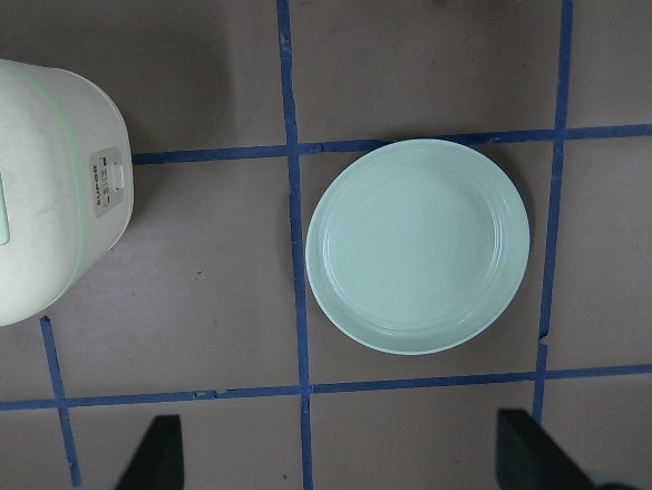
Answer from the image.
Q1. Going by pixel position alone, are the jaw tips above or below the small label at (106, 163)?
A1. below

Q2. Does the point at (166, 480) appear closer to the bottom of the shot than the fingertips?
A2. yes

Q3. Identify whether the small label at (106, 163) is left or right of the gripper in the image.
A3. left

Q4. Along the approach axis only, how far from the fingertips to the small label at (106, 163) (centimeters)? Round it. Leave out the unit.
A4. 21

